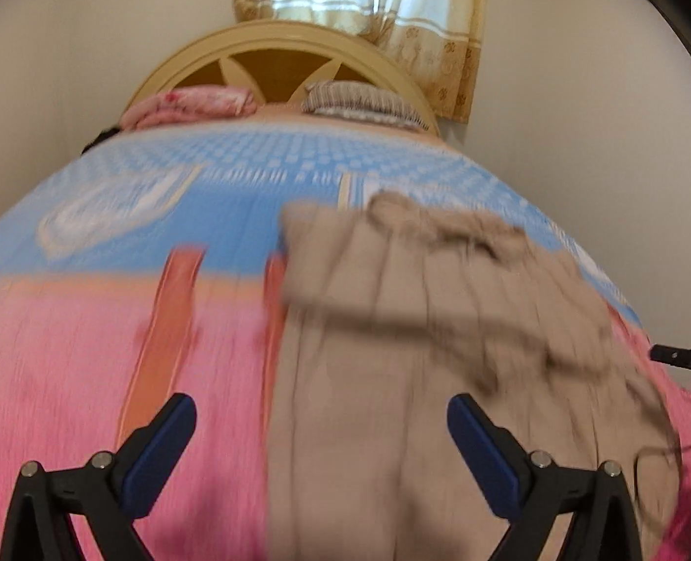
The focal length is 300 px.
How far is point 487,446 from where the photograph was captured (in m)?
0.07

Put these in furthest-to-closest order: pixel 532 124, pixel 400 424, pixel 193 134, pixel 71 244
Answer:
pixel 532 124 > pixel 193 134 > pixel 71 244 > pixel 400 424

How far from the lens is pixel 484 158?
6.149ft

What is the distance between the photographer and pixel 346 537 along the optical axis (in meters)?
0.12

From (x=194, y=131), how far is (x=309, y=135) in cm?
39.9

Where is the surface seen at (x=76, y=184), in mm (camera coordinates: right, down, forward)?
(-643, -259, 486)

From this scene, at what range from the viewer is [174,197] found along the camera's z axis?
1.460ft

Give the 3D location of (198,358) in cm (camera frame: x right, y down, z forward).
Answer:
(-12.0, 6.3, 21.9)

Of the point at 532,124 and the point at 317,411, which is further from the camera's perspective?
the point at 532,124

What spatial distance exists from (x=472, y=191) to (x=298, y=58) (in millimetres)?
1255

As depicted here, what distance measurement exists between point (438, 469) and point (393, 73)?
182.6 cm

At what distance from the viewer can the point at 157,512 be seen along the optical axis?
113mm

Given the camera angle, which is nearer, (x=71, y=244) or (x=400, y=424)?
(x=400, y=424)

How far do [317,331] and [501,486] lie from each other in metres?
0.19

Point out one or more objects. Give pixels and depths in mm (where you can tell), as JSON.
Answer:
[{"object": "pink bedspread", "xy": [58, 367]}, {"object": "beige garment", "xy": [426, 367], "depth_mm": 218}, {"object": "headboard", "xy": [279, 38]}]

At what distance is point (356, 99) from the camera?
50.32 inches

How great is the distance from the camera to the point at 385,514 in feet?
0.42

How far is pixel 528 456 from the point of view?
0.211ft
